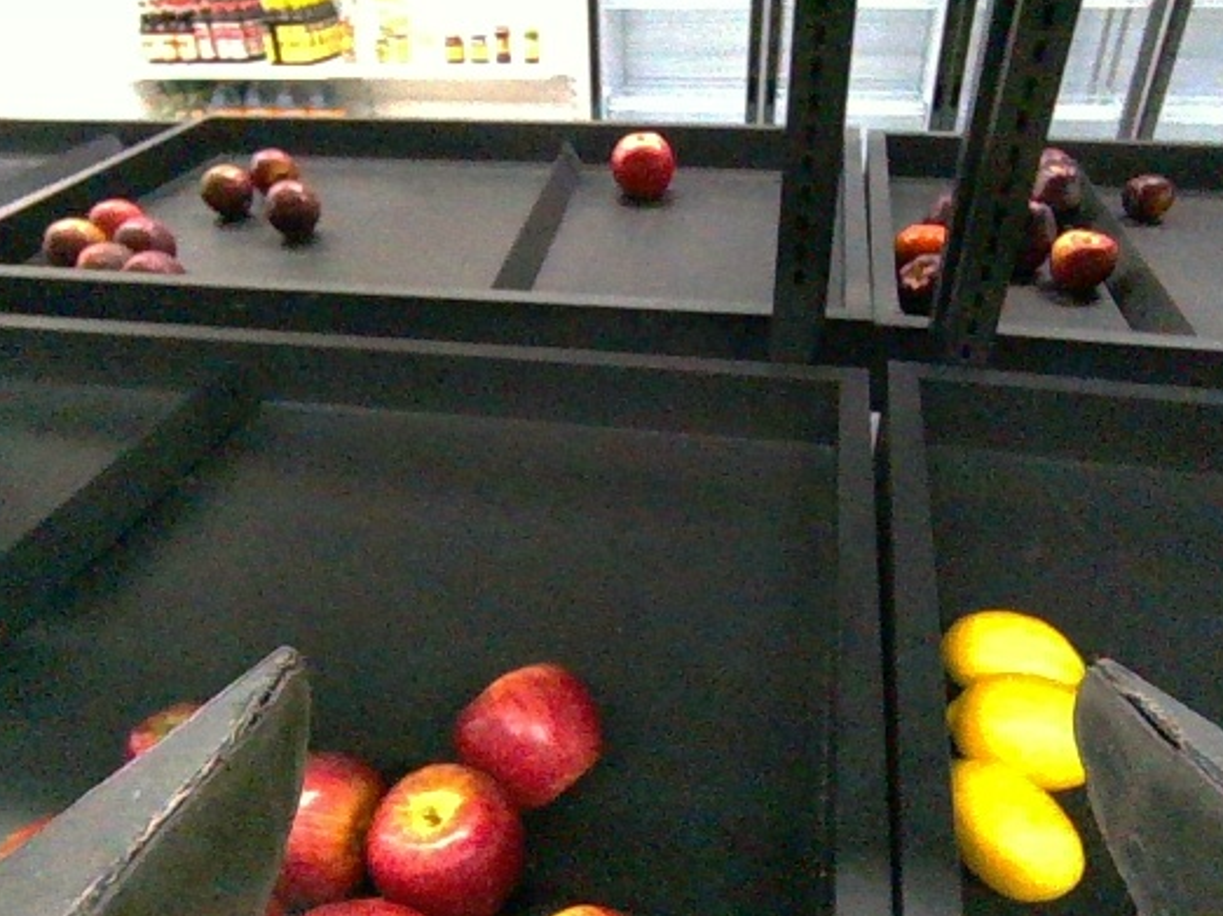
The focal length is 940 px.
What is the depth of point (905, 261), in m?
1.204
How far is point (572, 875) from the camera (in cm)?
51.1
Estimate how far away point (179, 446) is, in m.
0.874
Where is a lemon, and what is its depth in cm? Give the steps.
Position in the image: (1017, 837)
Edge pixels: (1017, 774), (1017, 900)
Span in the image = 900 − 774 = 126 px
Physical span ≈ 6.6 cm
Depth = focal length × physical span / span in the image = 940 × 6.6 / 126 = 49.2 cm
